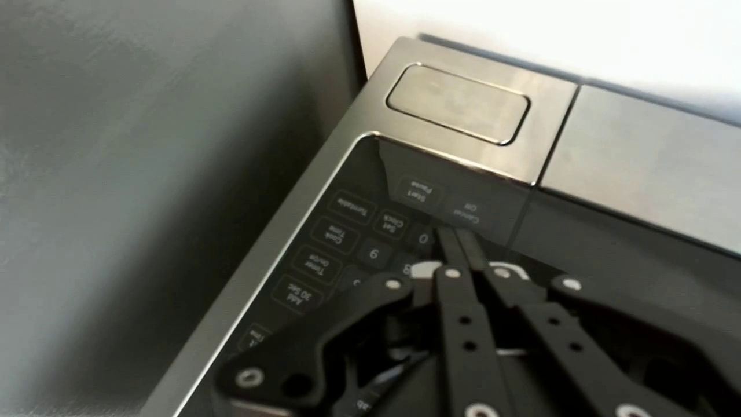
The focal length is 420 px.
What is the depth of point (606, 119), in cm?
19.3
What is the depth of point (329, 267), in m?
0.175
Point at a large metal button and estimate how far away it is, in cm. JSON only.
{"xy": [457, 103], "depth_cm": 20.4}
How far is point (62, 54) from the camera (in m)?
0.148
